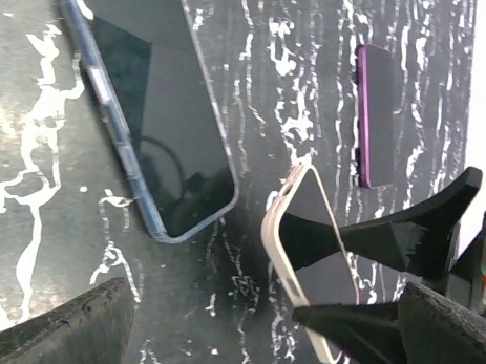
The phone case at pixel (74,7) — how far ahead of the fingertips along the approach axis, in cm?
approx. 13.7 centimeters
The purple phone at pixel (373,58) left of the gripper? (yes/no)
no
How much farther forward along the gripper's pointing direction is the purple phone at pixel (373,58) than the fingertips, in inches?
approx. 14.3 inches
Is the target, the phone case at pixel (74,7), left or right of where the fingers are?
left
